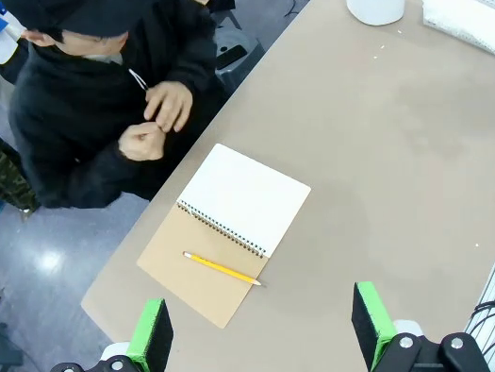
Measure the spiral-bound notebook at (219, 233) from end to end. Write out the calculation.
Physical size ≈ 27.7 cm
Edge pixels: (179, 296), (264, 166)
Size in the image = √((264 − 179)² + (296 − 166)²) = 155 px
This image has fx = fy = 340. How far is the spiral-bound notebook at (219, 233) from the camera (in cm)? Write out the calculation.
Distance = focal length × physical size ÷ size in the image = 340 × 27.7 ÷ 155 = 60.8 cm
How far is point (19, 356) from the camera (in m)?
1.570
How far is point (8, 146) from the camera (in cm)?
165.8
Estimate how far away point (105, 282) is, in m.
0.624
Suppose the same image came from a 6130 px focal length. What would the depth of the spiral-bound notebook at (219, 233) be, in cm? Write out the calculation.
Distance = focal length × physical size ÷ size in the image = 6130 × 27.7 ÷ 155 = 1095.5 cm
